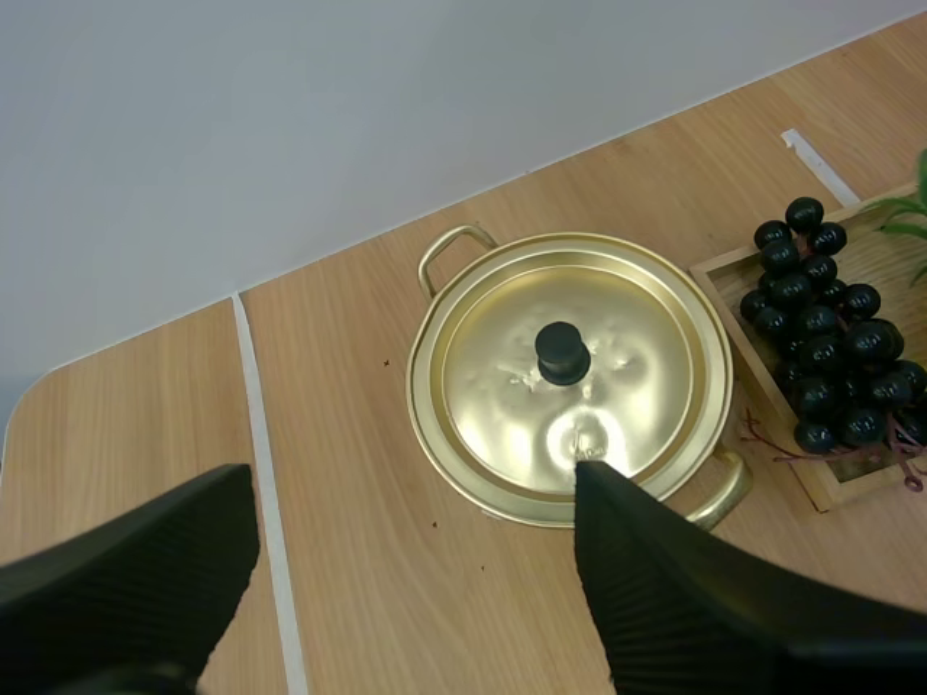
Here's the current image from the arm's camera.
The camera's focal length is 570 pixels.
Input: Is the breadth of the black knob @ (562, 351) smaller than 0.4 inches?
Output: no
